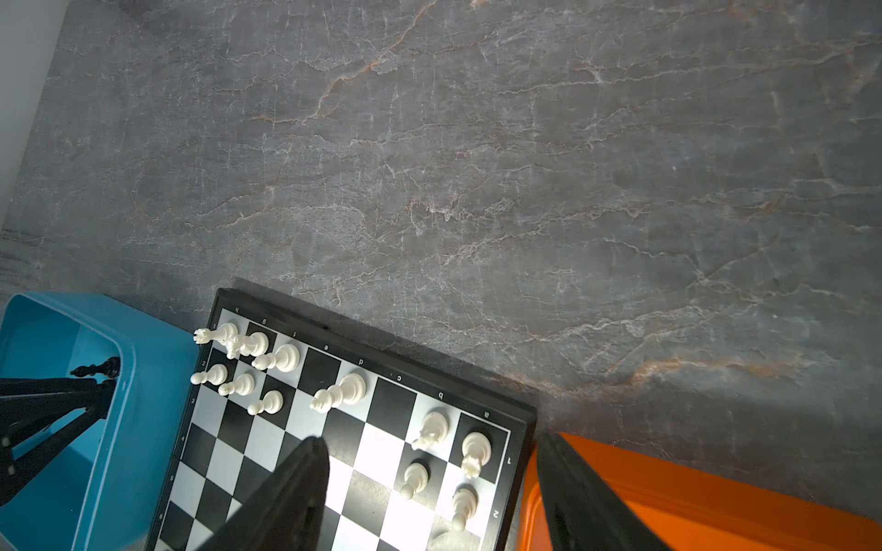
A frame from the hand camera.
Q1. If x were measured leftward from the right edge, which of the board at [231, 446] and the image centre would have the higher x, the object or the centre?
A1. the object

Q2. Suppose you trimmed away the left half of the picture. Would most of the board at [231, 446] remain?
A2. no

Q3. If one sentence says the orange tray at [703, 511] is not left of centre and another says the orange tray at [703, 511] is not right of centre, which sentence is wrong, the second or the first?
A3. the second

